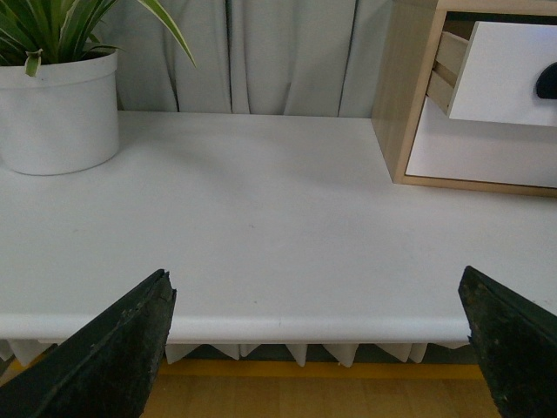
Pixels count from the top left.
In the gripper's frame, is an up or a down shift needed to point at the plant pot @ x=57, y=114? Shift down.
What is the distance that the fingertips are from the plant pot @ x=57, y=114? It measures 0.412 m.
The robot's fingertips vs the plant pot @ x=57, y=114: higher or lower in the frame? In the frame, the robot's fingertips appear lower than the plant pot @ x=57, y=114.
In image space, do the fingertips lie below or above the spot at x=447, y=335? In the picture, the fingertips are above the spot at x=447, y=335.
